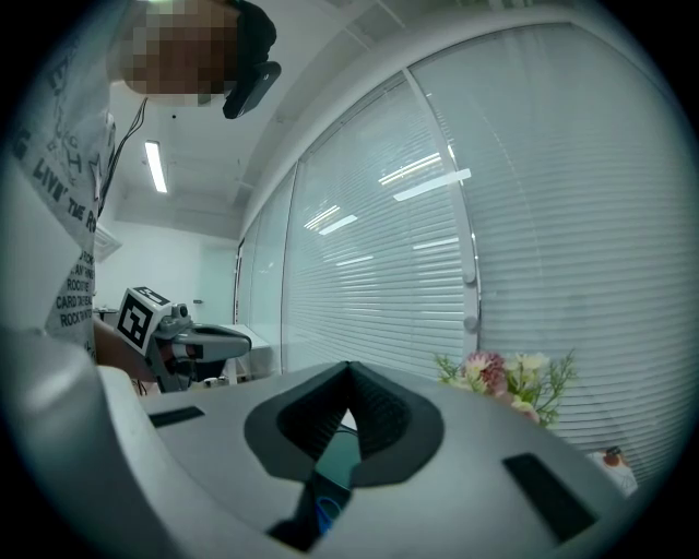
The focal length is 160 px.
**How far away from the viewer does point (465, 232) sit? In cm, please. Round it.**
Around 36 centimetres.

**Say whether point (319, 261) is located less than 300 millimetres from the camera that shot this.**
No.

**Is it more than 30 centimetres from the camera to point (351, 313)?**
Yes.

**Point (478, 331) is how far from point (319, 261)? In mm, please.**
Around 728 millimetres.

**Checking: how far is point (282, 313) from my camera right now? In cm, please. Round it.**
Around 111 centimetres.

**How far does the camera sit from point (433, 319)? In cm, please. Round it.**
Around 42 centimetres.

